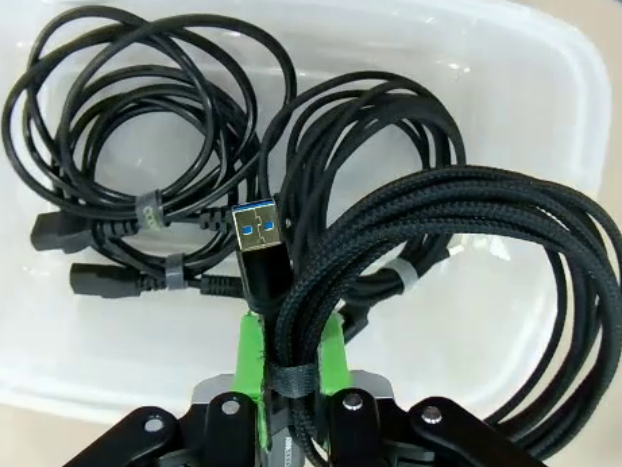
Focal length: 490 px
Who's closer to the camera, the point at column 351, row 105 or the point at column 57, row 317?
The point at column 351, row 105.
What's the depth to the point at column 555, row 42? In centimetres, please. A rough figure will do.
Around 17 centimetres.
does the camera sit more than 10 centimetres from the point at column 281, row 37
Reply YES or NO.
YES.
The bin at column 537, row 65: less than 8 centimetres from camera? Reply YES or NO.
NO.
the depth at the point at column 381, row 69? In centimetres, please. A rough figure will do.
Around 26 centimetres.
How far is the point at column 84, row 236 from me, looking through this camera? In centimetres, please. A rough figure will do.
Around 25 centimetres.
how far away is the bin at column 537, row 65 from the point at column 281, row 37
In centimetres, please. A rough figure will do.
Around 13 centimetres.
